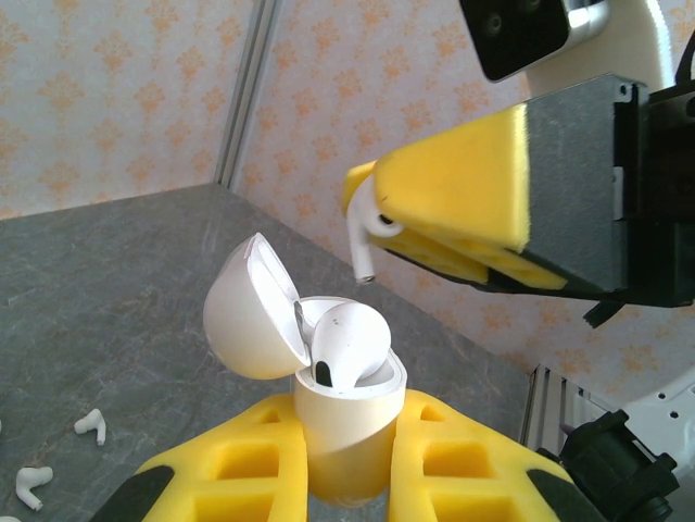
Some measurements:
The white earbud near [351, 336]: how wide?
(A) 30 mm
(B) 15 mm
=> (B)
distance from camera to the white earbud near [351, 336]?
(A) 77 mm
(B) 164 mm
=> (A)
